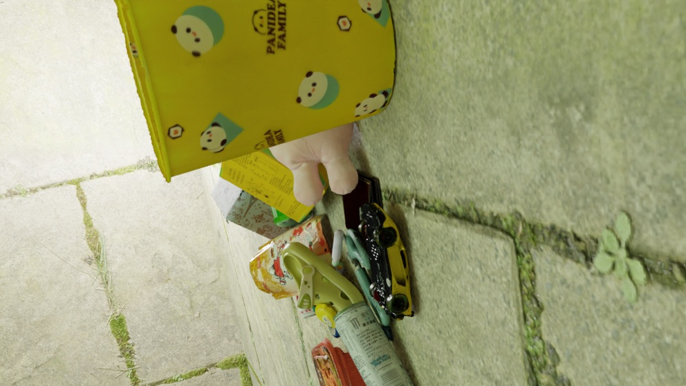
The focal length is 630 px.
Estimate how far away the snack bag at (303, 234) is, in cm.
113.0
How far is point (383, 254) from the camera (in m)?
0.762
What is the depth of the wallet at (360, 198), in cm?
86.1
